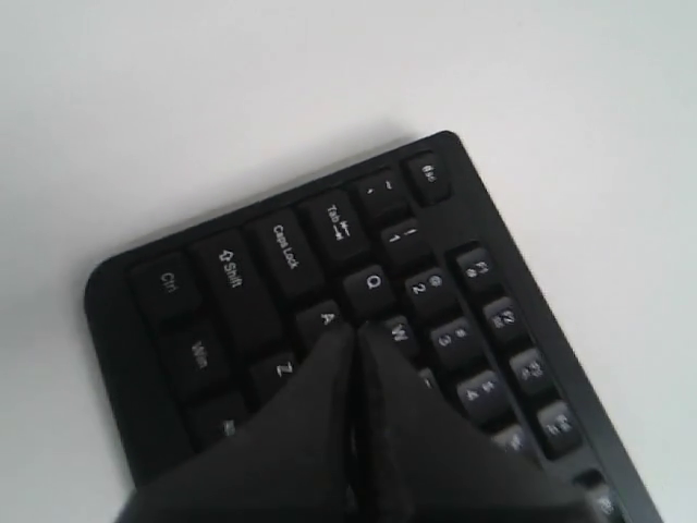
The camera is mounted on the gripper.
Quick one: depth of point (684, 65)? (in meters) Roughly 0.252 meters
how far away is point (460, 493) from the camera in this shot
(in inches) Roughly 2.1 inches
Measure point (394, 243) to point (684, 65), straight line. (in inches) Roughly 7.0 inches
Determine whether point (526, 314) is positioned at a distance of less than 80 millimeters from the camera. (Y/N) N
